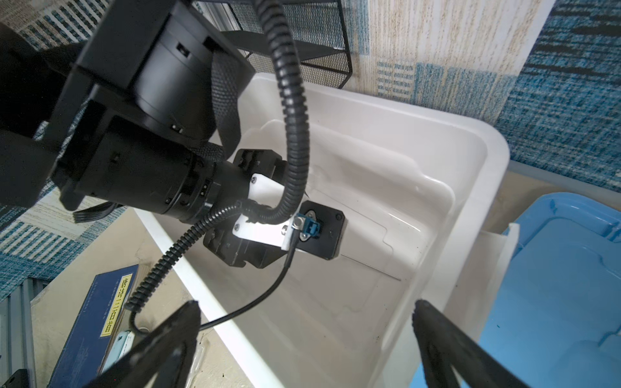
Q1. How much left-right adjustment before the fingers are lined up with the white bin @ (408, 166)?
A1. 0.115 m to the right

Q2. Need depth of the white bin @ (408, 166) from the camera.
A2. 0.243 m

